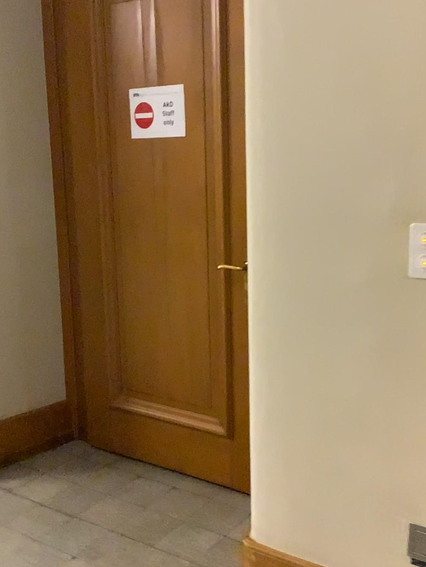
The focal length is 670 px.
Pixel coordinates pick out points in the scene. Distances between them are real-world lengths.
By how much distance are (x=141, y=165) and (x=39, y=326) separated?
1.03 m

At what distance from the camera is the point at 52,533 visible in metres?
2.66

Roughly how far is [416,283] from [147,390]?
5.68 feet

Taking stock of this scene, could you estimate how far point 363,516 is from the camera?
6.45ft

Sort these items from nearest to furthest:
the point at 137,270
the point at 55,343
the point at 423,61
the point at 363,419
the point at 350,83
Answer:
the point at 423,61 → the point at 350,83 → the point at 363,419 → the point at 137,270 → the point at 55,343

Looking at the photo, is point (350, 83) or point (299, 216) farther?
point (299, 216)

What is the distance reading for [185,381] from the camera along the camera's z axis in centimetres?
303

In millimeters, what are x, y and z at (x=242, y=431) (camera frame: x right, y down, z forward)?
(126, 623, 2856)

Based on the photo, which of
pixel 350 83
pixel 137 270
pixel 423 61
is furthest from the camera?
pixel 137 270

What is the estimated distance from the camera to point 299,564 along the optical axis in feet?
6.91

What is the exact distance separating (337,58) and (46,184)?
1.93 meters

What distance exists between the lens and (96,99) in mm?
3009

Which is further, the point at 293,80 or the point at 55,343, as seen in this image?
the point at 55,343

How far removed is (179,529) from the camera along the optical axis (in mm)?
2651

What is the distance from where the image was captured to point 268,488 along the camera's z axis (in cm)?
214

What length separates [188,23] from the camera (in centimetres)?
268

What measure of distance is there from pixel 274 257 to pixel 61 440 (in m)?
1.96

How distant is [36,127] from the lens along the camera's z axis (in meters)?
3.23

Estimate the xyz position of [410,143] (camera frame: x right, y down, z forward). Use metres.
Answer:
(0.51, -0.36, 1.70)

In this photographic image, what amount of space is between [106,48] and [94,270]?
39.8 inches

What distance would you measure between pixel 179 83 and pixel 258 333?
4.06 feet

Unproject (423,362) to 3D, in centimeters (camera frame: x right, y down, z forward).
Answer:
(56, 21, 178)
